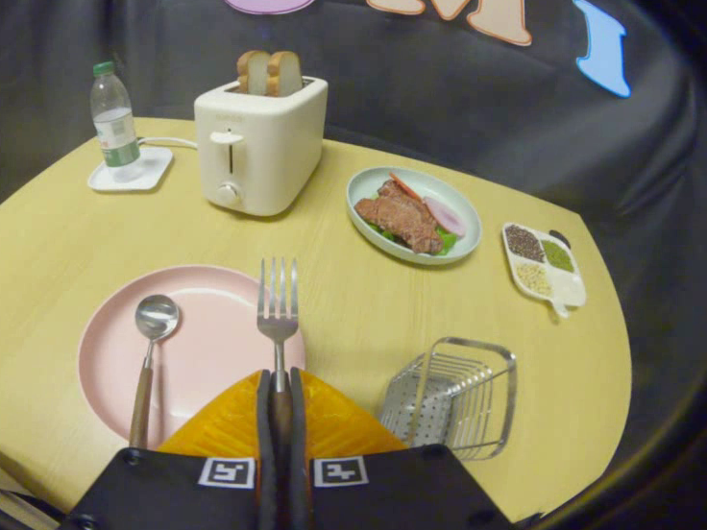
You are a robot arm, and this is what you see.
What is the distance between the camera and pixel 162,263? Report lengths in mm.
Seen from the camera, pixel 162,263 lies at a depth of 313 mm.
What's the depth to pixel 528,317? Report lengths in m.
In this image, the depth of pixel 528,317 is roughly 0.372 m.
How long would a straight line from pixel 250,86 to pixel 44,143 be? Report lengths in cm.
The segment joining pixel 250,86 and pixel 44,143 has a length of 65.2 cm.
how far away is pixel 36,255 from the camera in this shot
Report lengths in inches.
The estimated depth of pixel 36,255 from the camera is 10.1 in.
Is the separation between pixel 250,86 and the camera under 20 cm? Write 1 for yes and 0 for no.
0
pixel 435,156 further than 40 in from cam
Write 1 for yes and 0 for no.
0
